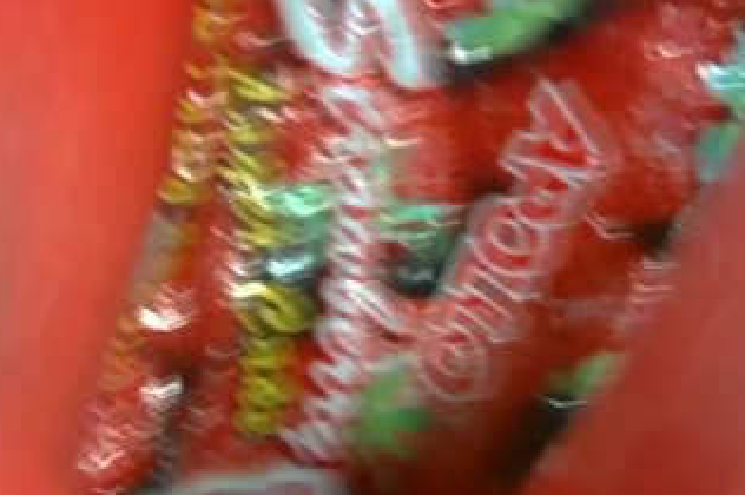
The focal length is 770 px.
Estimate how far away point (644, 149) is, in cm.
7.8
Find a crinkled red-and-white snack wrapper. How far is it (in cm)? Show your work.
Position in the image: (373, 269)
Edges: (144, 247), (623, 350)
Apparent size = √((623 − 144)² + (350 − 247)²) = 490 px
Physical size ≈ 5.5 cm
Distance = focal length × physical size ÷ apparent size = 770 × 5.5 ÷ 490 = 8.6 cm
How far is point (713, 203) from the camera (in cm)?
8.4
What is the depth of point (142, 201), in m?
0.086
